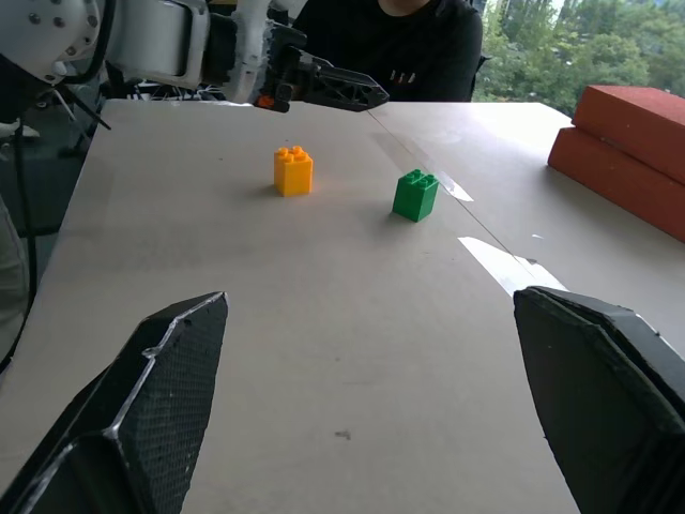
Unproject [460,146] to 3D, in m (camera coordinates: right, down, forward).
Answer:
(0.178, -0.160, 0.603)

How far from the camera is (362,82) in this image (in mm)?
338

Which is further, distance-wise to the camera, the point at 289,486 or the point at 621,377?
the point at 289,486

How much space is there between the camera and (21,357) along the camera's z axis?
0.841 feet

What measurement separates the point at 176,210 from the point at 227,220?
52 mm

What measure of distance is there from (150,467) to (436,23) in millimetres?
955

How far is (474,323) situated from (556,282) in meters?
0.106

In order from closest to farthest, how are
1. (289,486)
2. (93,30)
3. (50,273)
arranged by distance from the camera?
(289,486) < (93,30) < (50,273)

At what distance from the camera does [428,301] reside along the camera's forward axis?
1.087 ft

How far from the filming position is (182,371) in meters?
0.074

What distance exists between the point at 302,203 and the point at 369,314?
163mm

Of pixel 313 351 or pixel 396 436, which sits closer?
pixel 396 436

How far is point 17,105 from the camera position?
263 mm

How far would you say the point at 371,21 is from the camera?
85.7 cm

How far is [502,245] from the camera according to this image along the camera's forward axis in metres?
0.405

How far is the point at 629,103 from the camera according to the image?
0.486m

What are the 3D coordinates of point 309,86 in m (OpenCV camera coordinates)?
(-0.021, -0.132, 0.323)

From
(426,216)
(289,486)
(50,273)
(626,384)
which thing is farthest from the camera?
(426,216)

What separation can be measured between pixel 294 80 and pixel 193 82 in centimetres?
7.4

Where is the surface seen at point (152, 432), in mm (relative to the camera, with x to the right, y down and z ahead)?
(-28, 27, 63)

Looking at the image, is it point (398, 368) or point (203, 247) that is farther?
point (203, 247)

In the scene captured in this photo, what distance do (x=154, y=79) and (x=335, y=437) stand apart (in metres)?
0.258

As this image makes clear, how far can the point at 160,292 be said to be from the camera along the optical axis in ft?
1.021
